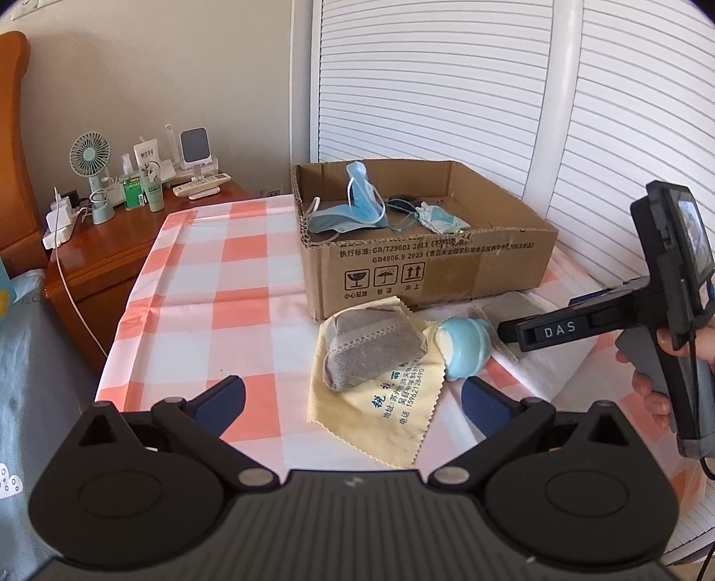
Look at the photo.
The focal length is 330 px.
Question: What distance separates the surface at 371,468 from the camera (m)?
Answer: 0.192 m

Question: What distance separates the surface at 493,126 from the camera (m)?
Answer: 0.524 m

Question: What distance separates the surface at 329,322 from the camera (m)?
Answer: 0.266 m

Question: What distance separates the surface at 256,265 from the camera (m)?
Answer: 0.363 m

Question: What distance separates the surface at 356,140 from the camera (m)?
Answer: 0.857 m

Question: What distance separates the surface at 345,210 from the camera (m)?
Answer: 0.387 m

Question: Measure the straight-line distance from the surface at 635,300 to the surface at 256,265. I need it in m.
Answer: 0.356 m

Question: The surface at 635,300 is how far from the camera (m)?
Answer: 0.148 m

